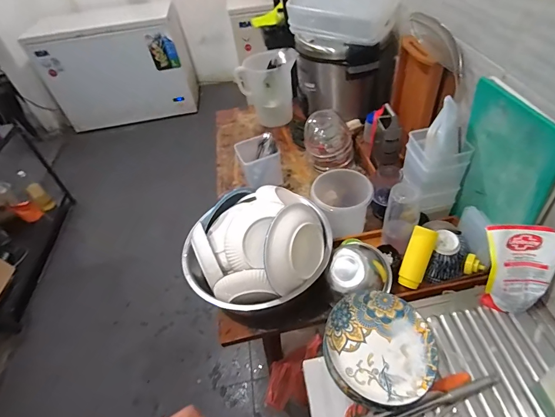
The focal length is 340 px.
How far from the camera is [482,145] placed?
784 millimetres

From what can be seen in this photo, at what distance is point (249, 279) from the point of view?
0.77 meters

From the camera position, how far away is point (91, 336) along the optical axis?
5.747ft

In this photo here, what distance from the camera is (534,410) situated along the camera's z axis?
61.8 cm

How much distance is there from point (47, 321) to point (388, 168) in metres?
1.93

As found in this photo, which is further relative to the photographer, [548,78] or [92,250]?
[92,250]

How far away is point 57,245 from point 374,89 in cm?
207.8

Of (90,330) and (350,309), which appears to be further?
(90,330)

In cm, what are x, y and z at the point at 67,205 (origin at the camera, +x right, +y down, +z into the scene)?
(-141.4, -1.9, 241.0)

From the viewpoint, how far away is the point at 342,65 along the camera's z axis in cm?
120.7

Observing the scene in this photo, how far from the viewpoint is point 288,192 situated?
90.8 cm

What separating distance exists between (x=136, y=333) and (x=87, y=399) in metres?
0.32

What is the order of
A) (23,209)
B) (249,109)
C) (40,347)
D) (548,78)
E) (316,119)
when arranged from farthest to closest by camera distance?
(23,209) → (40,347) → (249,109) → (316,119) → (548,78)

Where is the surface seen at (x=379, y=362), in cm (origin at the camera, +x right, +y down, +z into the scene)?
(20.6, 30.7, 65.8)

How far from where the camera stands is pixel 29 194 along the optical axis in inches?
86.08

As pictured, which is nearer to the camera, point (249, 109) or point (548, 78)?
point (548, 78)

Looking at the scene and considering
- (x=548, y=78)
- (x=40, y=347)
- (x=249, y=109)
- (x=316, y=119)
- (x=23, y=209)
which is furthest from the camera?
(x=23, y=209)

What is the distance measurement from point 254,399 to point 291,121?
1.20m

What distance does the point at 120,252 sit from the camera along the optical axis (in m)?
2.15

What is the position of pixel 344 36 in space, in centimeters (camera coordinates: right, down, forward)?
(25.0, -63.3, 122.1)

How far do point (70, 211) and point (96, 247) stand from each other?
41.7 cm

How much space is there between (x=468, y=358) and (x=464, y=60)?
0.74 m

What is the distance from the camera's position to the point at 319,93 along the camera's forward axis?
1375 mm
